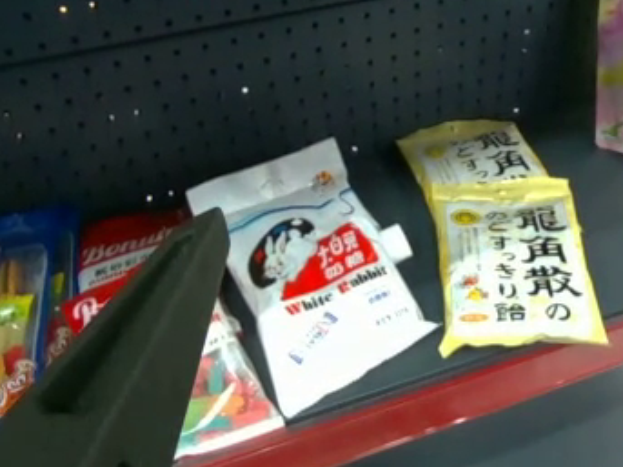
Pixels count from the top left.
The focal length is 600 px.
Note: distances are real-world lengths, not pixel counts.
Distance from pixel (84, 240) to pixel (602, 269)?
48.0 cm
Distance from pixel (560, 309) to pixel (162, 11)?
40.2 cm
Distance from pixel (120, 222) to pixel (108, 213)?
2.0 cm
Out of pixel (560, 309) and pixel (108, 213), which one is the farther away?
pixel (108, 213)
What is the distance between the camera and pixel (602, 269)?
49.7 cm
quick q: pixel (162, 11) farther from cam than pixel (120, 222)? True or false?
false
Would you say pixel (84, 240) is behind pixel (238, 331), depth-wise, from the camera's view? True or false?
true
